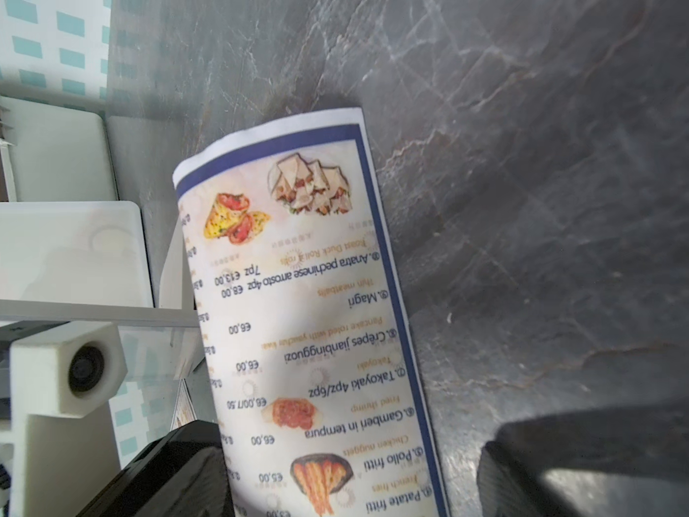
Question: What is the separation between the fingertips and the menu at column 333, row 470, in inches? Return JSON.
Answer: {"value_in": 0.7}

